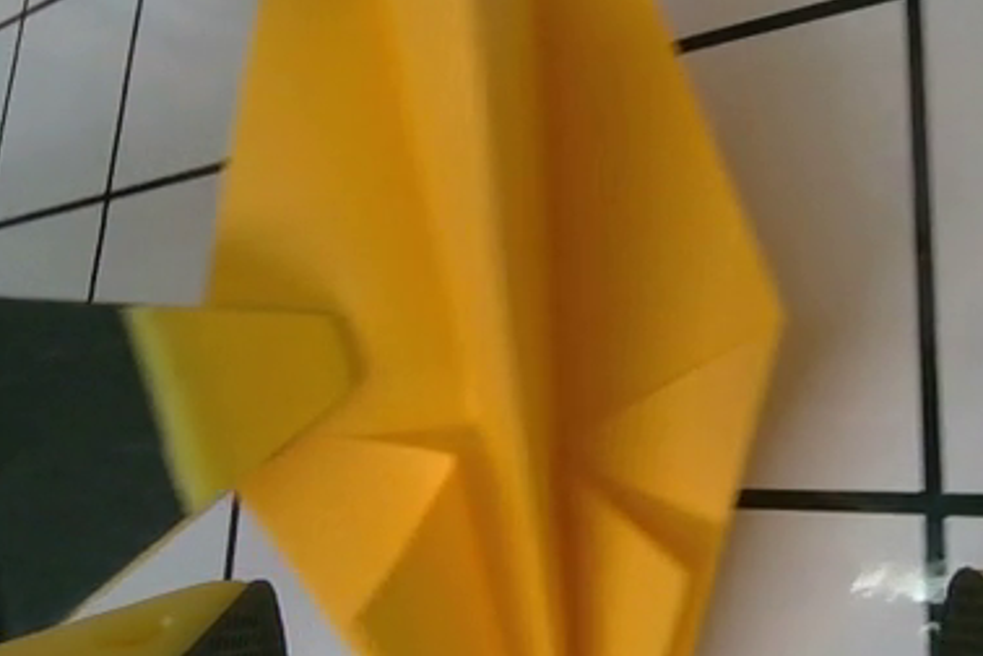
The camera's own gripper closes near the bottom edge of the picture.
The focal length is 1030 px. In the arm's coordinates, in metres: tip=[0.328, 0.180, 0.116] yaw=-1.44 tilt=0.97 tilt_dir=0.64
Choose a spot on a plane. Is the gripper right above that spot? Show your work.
Plane: pixel (513, 370)
Going straight down, the gripper lands at: (974, 617)
Offset right in the picture: about -0.060 m
Offset up in the picture: about 0.043 m
Picture right, in the arm's axes = (cos(yaw), sin(yaw)) = (cos(-1.44), sin(-1.44)) = (0.130, -0.991)
Picture up, in the arm's axes = (-sin(yaw), cos(yaw)) = (0.991, 0.130)
Move = offset right * picture right + offset up * picture up = -0.060 * (0.130, -0.991) + 0.043 * (0.991, 0.130) = (0.035, 0.065) m
Goal = tip + move = (0.328, 0.180) + (0.035, 0.065) = (0.363, 0.245) m
Length of the move = sqrt(0.035^2 + 0.065^2) = 0.074 m
Lined up (within 0.02 m)? 0.074 >= 0.02, so no
